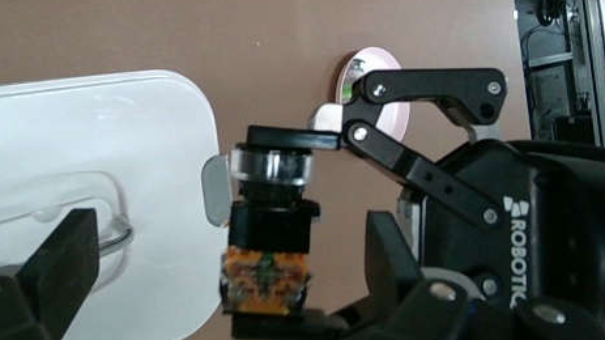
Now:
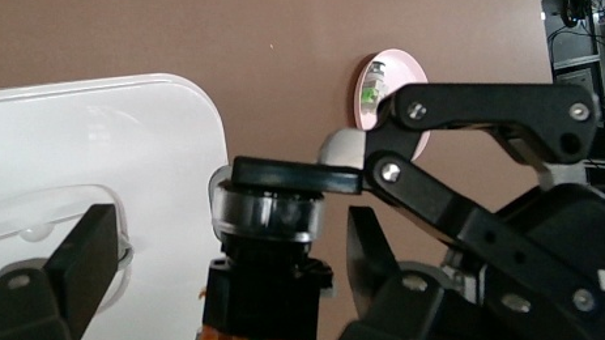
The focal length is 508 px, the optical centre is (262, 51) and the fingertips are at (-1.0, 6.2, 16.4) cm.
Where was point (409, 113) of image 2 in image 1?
[373, 91]
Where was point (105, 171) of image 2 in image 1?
[107, 160]
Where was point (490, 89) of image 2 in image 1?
[432, 73]
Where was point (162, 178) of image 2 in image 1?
[159, 166]
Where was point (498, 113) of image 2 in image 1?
[437, 89]
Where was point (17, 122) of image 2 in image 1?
[27, 114]
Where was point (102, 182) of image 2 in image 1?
[105, 169]
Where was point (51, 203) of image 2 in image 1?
[59, 188]
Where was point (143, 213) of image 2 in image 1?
[142, 197]
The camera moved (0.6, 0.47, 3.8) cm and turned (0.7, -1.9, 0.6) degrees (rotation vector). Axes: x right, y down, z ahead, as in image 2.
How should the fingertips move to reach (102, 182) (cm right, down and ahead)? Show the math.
Match in image 1: (105, 169)
Lens distortion: small
Without the rotation = (105, 169) rotated by (-0.7, 1.9, -0.6) degrees = (124, 176)
Parallax in x = 124 - 102 = 22 px
Pixels from centre = 124 - 262 = -138 px
Depth = (focal length * move right - pixels from centre * move ahead) / parallax = (508 * 0.6 - (-138) * 3.8) / 22 = (304.8 - (-524.4)) / 22 = 829.2 / 22 = 37.7 cm
Right of the camera = (x - centre x) * depth / focal length = (102 - 262) * 37.7 / 508 = -11.9 cm
Down from the camera = (y - centre y) * depth / focal length = (182 - 51) * 37.7 / 508 = 9.7 cm
Offset = (right, down, depth) - fingertips = (-11.9, 9.7, 37.7) - (-1.0, 6.2, 16.4) = (-10.9, 3.5, 21.3) cm
Between the fingers? no
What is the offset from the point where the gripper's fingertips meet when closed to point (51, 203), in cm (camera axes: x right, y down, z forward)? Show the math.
Match in image 1: (59, 188)
Lens distortion: small
Without the rotation = (59, 188) rotated by (-0.7, 1.9, -0.6) degrees = (79, 195)
Parallax in x = 79 - 51 = 28 px
Pixels from centre = 79 - 262 = -183 px
Depth = (focal length * move right - pixels from centre * move ahead) / parallax = (508 * 0.6 - (-183) * 3.8) / 28 = (304.8 - (-695.4)) / 28 = 1000.2 / 28 = 35.7 cm
Right of the camera: about -15.0 cm
Down from the camera: about 10.8 cm
Offset = (right, down, depth) - fingertips = (-15.0, 10.8, 35.7) - (-1.0, 6.2, 16.4) = (-14.0, 4.6, 19.3) cm
Between the fingers? no
